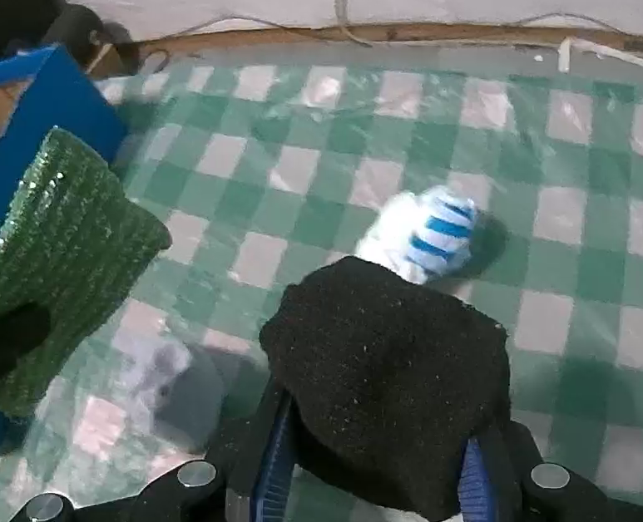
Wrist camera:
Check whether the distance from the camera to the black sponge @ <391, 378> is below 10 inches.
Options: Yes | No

Yes

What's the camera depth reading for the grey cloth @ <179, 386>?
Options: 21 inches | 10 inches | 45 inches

10 inches

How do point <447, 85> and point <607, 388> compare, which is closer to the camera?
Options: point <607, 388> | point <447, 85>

point <607, 388>

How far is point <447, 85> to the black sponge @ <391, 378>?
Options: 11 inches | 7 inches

11 inches

